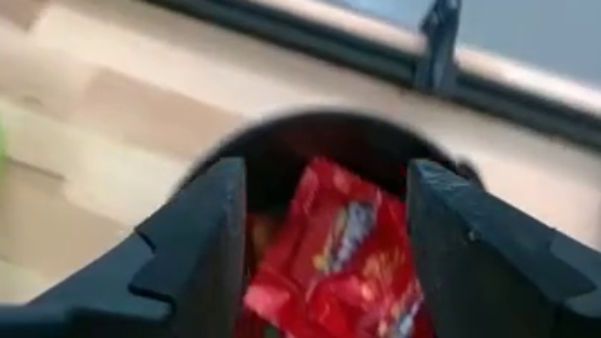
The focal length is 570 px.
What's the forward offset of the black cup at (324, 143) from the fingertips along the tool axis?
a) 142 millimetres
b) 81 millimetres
a
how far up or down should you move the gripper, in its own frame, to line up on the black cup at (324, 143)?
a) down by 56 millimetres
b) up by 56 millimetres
a
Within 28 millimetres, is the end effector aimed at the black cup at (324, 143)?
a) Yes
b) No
b
